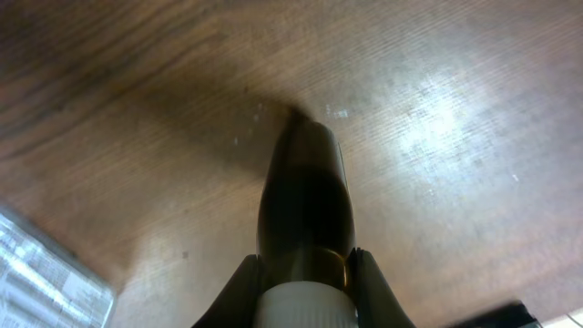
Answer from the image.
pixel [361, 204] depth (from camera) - 7.6 in
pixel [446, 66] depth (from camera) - 6.1 in
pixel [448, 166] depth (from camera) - 7.3 in
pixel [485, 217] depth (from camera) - 8.4 in
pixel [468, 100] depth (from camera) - 6.5 in
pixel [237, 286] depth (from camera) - 2.8 in
